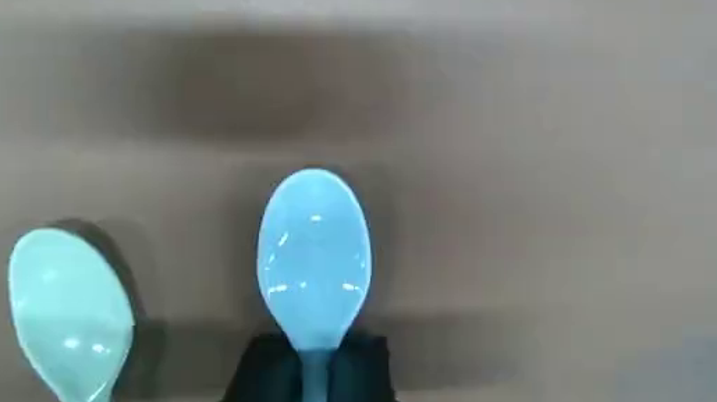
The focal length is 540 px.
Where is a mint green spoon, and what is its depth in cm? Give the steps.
Location: (71, 309)
Edges: (18, 334), (132, 323)
Size in the image = √((132 - 18)² + (334 - 323)²) = 115 px
True size ≈ 3.3 cm
Distance from the camera = focal length × true size / size in the image = 540 × 3.3 / 115 = 15.5 cm
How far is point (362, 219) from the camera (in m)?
0.15
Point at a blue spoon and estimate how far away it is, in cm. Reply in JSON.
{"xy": [315, 258], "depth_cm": 14.8}
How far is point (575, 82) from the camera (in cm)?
15.5
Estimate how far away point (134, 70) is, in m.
0.14
